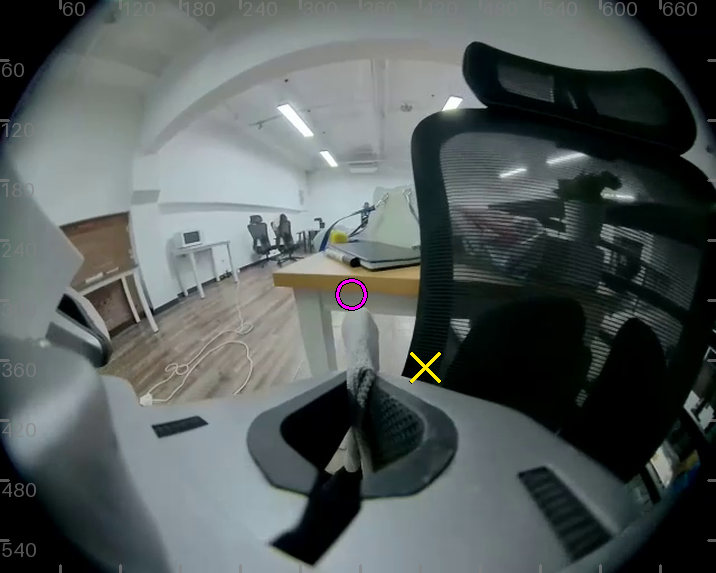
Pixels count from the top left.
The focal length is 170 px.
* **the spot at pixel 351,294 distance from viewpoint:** 26.0 centimeters.
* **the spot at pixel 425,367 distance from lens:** 18.6 centimeters.
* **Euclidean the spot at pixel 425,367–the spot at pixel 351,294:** 14.6 centimeters.
